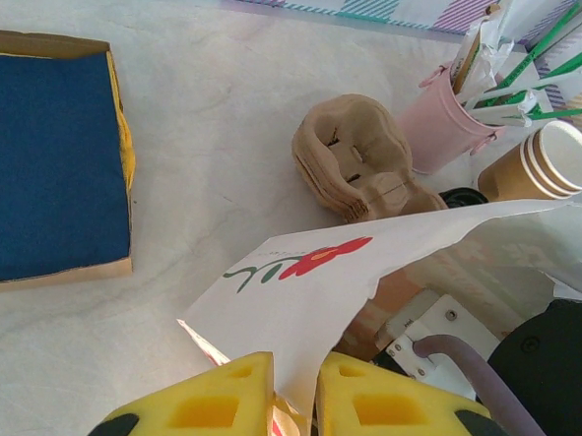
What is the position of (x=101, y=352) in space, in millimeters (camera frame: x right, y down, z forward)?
(-157, 112, 316)

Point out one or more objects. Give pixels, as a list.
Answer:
- bag [306, 278]

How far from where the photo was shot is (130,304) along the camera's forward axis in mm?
336

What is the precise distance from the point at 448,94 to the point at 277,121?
0.620 feet

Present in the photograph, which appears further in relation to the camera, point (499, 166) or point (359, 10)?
point (359, 10)

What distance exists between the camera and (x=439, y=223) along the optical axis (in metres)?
0.119

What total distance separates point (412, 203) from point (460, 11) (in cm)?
41.9

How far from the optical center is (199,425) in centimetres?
7.0

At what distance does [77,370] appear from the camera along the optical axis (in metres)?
0.306

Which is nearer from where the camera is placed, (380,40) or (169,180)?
(169,180)

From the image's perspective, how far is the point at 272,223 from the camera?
0.410 meters

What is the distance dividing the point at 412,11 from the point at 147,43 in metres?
0.409

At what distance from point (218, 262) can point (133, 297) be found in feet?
0.270

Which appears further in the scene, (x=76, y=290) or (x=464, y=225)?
(x=76, y=290)

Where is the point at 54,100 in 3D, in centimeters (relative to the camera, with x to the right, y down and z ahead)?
(-20.6, -10.2, 33.5)

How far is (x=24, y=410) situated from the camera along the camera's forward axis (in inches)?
11.26

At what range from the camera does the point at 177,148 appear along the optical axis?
1.320 feet

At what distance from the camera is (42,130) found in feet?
1.066
